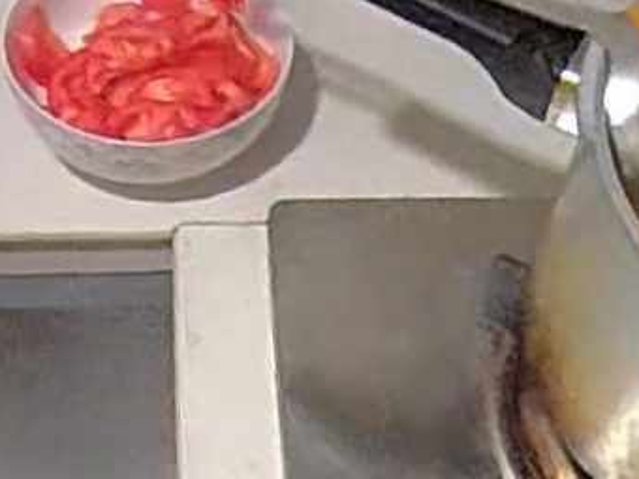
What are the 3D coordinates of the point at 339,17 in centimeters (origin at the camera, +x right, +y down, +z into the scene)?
(1.2, -14.3, 76.8)

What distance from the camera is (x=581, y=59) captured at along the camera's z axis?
50.7 cm

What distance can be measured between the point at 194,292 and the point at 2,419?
337 millimetres

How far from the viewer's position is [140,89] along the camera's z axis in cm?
71.4

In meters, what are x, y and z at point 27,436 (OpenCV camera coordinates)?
(-0.245, 0.165, 0.992)

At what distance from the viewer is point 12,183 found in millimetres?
721

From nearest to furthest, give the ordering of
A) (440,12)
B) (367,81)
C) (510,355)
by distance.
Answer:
1. (440,12)
2. (510,355)
3. (367,81)

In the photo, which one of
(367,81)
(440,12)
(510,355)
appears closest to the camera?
(440,12)

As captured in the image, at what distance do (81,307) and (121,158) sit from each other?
0.163 m

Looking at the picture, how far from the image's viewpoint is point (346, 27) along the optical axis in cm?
77.3

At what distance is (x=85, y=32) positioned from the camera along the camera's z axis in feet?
2.515

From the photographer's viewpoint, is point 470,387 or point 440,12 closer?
point 440,12

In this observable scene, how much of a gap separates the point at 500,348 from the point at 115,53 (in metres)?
0.294

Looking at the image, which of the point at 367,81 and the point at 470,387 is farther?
the point at 367,81

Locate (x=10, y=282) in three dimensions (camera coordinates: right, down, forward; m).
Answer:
(-0.202, 0.028, 0.771)

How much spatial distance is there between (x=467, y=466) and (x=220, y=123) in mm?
245

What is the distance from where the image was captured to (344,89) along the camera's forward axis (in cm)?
80.7

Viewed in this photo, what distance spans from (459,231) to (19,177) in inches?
10.70

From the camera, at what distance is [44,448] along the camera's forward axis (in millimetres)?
1011

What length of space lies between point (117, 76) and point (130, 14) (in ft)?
0.178

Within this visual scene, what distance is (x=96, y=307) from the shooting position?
2.667ft

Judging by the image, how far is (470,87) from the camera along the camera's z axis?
784mm
